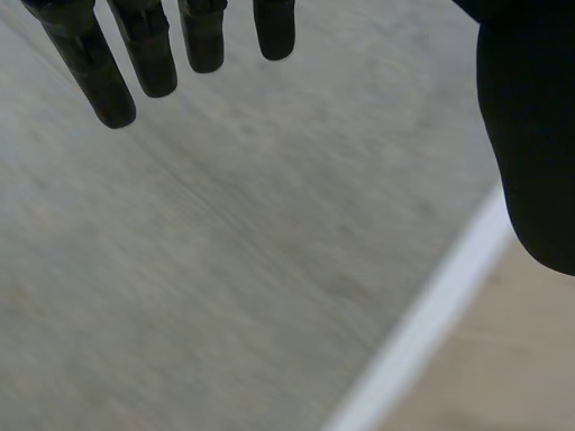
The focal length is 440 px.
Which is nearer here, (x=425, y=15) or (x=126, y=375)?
(x=126, y=375)

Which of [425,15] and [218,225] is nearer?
[218,225]

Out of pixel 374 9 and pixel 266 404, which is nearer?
pixel 266 404

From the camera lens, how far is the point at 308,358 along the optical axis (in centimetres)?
59.1

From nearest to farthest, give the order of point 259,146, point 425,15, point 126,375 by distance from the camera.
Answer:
point 126,375 → point 259,146 → point 425,15

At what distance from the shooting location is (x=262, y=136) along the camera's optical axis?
0.639m

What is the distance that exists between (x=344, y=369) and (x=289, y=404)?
0.288 ft

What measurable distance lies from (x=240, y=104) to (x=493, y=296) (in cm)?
41.7

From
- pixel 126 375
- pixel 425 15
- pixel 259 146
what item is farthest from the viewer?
pixel 425 15

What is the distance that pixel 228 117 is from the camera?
63.3 cm

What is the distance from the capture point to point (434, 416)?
0.412 m

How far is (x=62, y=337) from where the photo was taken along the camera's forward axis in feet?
1.727

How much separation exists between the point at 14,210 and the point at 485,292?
573 mm

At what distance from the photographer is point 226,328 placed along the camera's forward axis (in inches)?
22.59

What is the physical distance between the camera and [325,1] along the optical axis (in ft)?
2.332

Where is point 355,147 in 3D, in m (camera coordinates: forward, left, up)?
(0.671, -0.103, 0.103)

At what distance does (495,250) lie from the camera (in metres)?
0.554

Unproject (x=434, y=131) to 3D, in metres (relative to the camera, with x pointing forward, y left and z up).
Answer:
(0.711, -0.236, 0.135)

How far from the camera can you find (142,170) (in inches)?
23.19

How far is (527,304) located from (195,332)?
0.382 metres

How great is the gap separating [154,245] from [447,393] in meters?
0.385

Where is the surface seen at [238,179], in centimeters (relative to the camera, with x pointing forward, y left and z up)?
(61.8, 6.8, 5.1)

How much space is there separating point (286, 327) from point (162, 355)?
0.538 feet
